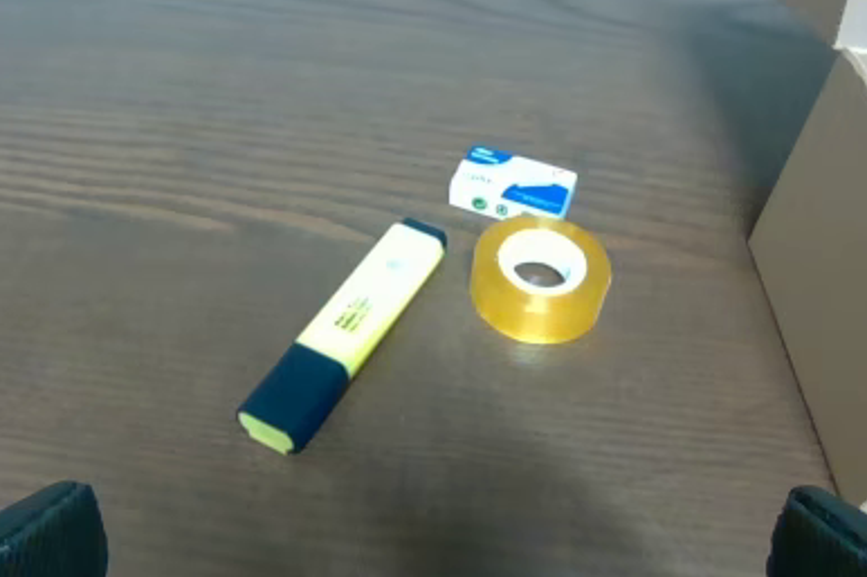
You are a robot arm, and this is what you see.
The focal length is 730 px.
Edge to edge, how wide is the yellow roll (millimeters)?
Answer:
54 millimetres
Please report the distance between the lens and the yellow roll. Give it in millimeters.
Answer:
281 millimetres
